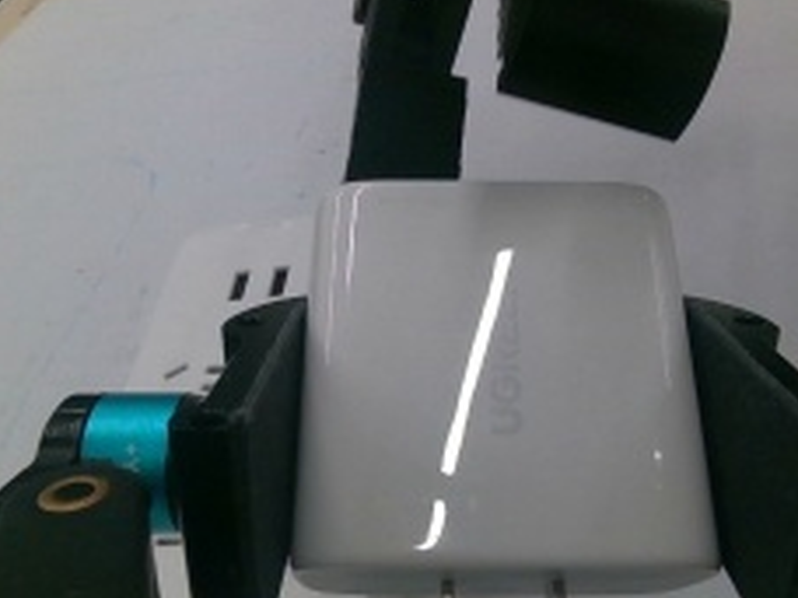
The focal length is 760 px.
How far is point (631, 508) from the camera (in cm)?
7.5
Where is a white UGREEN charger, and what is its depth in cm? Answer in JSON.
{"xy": [502, 466], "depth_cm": 7.5}
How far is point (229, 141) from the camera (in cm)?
36.3
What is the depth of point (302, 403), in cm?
8.0
